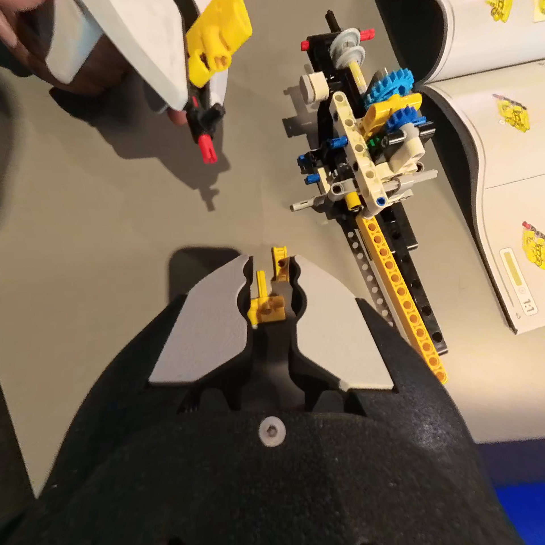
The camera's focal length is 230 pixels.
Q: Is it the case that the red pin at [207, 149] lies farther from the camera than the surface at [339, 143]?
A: No.
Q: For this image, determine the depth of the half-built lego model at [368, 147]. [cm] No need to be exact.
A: 12 cm.
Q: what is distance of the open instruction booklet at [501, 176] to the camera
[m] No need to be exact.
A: 0.15 m.
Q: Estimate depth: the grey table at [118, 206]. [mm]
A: 150 mm.
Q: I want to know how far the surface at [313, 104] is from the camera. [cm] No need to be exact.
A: 17 cm.
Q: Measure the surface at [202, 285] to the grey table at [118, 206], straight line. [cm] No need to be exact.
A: 10 cm.
